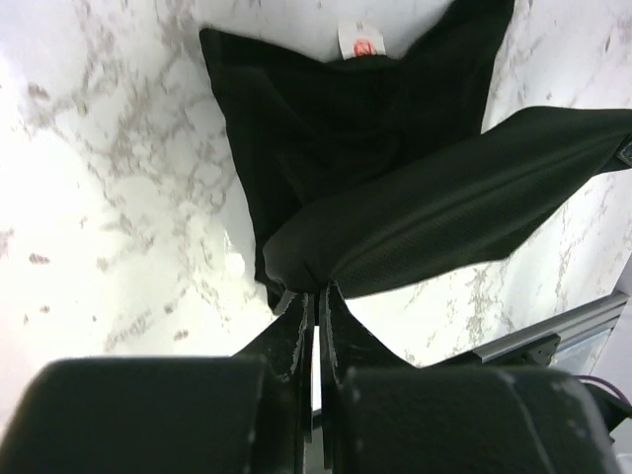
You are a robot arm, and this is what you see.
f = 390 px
Operator: Please report the distance between the lens and the point at (29,130). A rough figure will do. Write numbers in words.
Robot: seven inches
Operator: Which is further into the scene, the point at (455,343) or the point at (604,153)?
Robot: the point at (455,343)
Operator: The point at (546,70) — depth? A rough figure will do. Write numbers in words.
Robot: thirteen inches
Operator: How far does the point at (330,304) lie from the point of view of this shot? A rough figure will do. Write numbers in words.
Robot: four inches
Operator: Depth reading at the point at (135,59)? A rough figure will do. Write numbers in words.
Robot: eight inches
